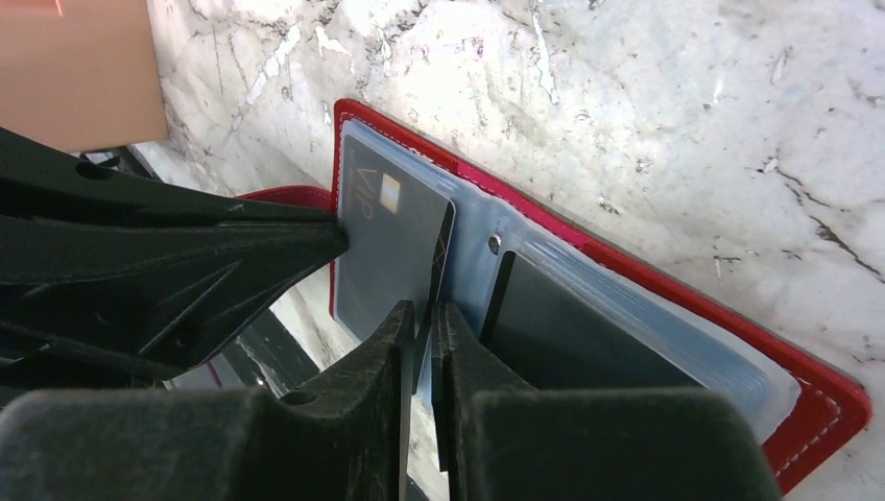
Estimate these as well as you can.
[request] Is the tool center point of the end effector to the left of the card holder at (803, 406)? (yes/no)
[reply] yes
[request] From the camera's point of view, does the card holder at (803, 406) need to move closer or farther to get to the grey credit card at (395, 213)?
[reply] farther
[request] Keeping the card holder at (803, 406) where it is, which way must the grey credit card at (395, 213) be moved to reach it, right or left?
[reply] right
